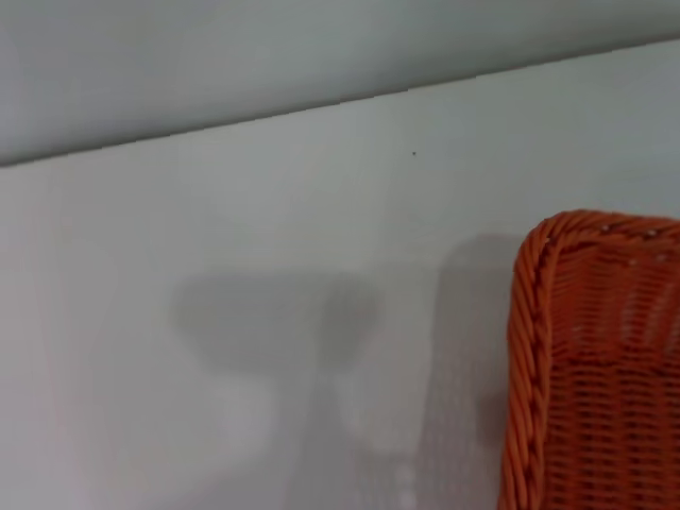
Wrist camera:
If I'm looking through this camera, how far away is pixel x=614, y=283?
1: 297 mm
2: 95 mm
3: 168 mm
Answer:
1
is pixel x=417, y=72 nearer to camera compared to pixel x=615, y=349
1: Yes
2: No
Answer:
2
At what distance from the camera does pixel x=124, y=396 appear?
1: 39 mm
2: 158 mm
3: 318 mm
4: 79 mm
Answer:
3
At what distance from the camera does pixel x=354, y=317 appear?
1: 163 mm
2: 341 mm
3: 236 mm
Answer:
2
